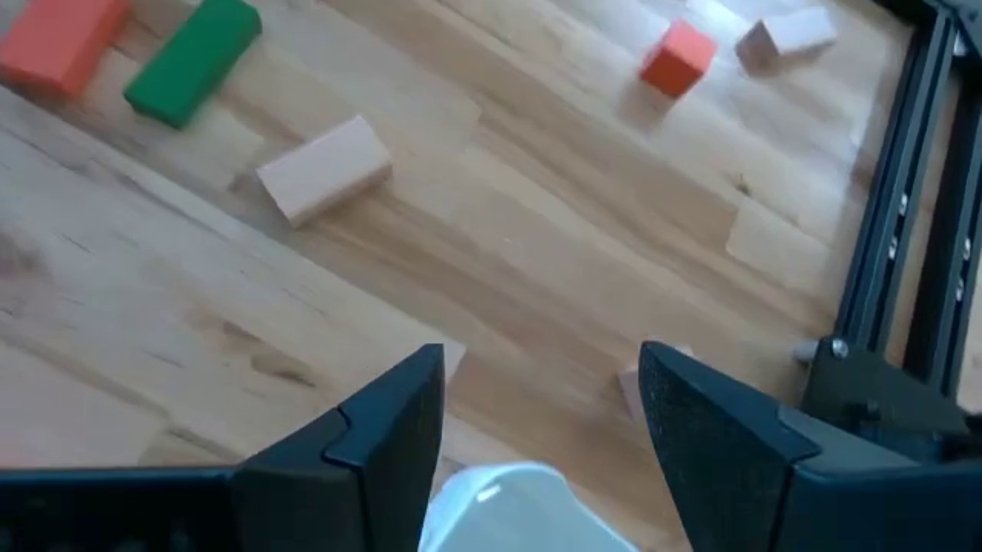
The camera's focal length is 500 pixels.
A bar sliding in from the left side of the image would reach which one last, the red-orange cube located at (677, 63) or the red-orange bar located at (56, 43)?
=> The red-orange cube.
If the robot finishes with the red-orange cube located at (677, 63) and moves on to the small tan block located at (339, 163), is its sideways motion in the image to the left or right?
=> Left.
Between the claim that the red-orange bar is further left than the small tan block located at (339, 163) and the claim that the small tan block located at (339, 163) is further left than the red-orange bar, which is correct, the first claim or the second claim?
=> The first claim.
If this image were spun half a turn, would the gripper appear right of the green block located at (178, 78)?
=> No.
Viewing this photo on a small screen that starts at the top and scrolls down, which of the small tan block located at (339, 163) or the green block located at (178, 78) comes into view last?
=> The small tan block.
